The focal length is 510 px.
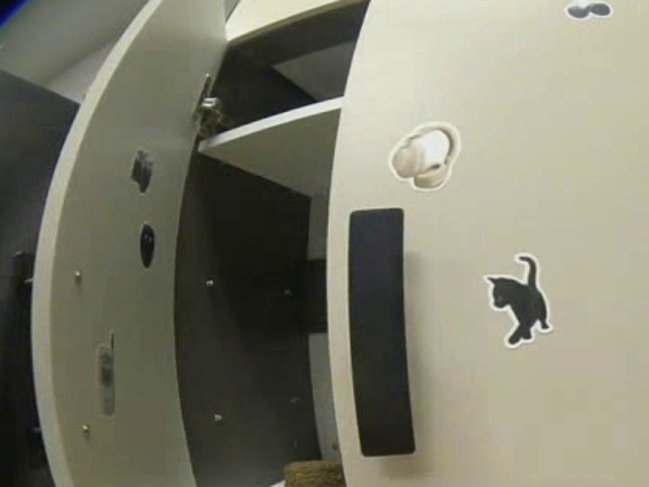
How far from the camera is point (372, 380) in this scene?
0.285 metres

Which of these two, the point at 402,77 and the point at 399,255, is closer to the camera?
the point at 399,255

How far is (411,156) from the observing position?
13.72 inches

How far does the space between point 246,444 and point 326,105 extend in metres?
0.452

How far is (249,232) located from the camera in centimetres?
69.2

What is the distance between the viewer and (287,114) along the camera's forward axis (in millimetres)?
567

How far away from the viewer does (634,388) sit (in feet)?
0.850

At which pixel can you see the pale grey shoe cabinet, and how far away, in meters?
[291,153], 0.650 meters

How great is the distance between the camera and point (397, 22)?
0.396 meters

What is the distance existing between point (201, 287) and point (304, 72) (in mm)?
388

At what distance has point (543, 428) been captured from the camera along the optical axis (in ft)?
0.896

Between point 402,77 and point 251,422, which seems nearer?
point 402,77

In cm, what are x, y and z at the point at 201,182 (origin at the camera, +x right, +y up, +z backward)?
(-16.1, 9.0, -61.1)

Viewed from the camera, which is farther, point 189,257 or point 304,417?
point 304,417

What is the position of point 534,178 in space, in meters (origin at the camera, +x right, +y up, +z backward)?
(0.137, 0.054, -0.317)

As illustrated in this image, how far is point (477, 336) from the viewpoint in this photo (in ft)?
0.989

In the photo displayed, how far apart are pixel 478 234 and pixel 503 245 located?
1.9cm

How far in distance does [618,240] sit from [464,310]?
0.117 m
